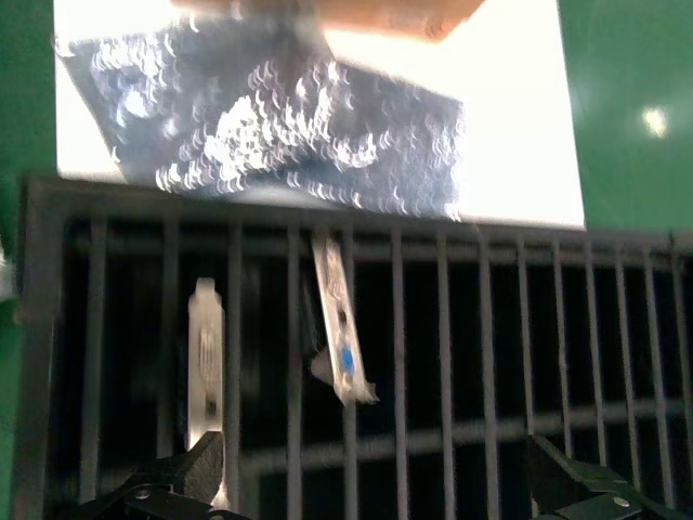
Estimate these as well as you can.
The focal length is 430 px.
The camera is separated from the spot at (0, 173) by 33.9 centimeters.
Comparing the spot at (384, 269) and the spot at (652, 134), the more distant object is the spot at (652, 134).
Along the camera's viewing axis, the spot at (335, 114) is 43.5 centimeters out.
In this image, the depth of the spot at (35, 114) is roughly 35.1 centimeters.
